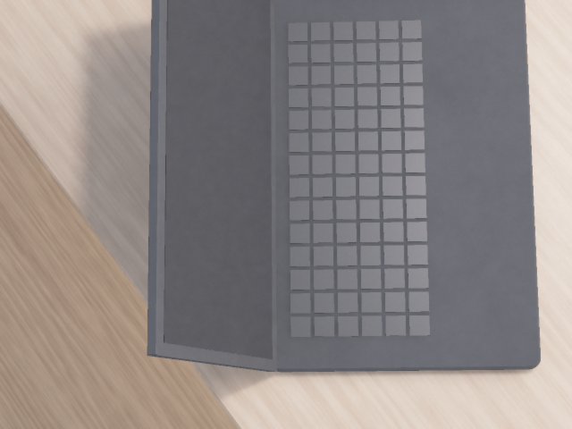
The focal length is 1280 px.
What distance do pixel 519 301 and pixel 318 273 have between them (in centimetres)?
16.2

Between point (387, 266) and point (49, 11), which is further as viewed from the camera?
point (49, 11)

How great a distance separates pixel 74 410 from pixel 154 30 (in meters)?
1.100

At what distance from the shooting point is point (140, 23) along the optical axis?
1.092 meters

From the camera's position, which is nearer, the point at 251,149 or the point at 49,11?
the point at 251,149

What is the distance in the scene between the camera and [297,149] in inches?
41.41

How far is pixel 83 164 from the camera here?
1.071 metres

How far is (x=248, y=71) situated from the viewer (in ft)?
3.330

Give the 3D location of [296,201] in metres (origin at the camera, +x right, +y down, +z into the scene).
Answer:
(0.008, -0.011, 1.044)

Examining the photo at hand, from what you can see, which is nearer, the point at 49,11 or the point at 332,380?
the point at 332,380

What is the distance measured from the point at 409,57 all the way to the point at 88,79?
0.272m

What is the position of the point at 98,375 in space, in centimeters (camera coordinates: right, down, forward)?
(-27.7, 23.9, 189.1)

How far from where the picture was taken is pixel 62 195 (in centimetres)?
194.4

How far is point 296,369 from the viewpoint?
3.348ft

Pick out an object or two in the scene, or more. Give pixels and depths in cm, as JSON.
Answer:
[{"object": "laptop", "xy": [341, 186], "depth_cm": 104.5}]

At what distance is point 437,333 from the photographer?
1.020 meters

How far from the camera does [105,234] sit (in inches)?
41.71

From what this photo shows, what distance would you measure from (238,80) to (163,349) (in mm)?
245
